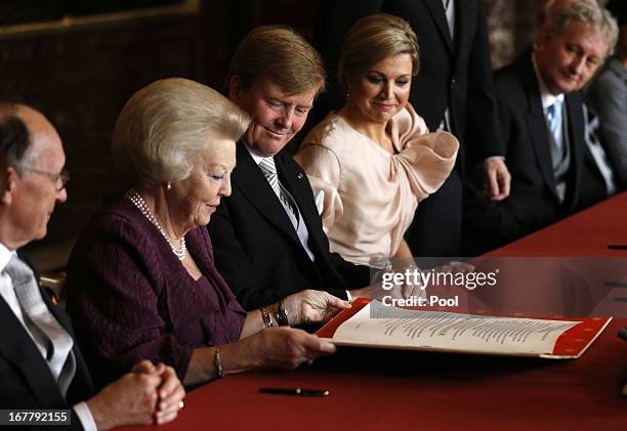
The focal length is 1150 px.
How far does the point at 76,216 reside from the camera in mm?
7129

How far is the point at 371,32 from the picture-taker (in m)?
3.78

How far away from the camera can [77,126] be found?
720cm

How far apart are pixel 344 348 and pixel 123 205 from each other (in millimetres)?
586

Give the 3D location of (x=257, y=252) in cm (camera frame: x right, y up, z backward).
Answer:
(-15, -10, -313)

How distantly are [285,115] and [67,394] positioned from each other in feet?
3.76

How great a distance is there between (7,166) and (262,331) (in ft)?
2.20

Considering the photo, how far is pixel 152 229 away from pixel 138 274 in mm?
137

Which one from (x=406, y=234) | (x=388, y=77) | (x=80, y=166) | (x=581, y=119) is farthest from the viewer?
(x=80, y=166)

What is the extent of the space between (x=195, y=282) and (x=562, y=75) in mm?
3014

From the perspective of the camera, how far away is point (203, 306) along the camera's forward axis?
2602mm

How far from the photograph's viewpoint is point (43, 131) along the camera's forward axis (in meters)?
2.06

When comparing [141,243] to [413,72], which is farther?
[413,72]

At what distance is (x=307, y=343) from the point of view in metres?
2.34

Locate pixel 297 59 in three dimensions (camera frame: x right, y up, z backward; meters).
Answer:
(-0.04, 0.41, -3.06)

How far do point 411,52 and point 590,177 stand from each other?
2.05 m

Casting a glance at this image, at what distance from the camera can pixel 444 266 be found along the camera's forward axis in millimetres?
3293

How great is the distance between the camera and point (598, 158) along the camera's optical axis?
5.61 m

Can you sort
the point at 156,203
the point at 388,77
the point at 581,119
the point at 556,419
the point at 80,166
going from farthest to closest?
1. the point at 80,166
2. the point at 581,119
3. the point at 388,77
4. the point at 156,203
5. the point at 556,419

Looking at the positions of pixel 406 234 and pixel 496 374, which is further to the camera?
pixel 406 234

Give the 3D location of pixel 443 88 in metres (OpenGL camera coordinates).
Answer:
(0.53, 0.52, -4.74)

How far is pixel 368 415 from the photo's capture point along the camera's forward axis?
7.00 feet

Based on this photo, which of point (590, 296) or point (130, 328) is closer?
point (130, 328)
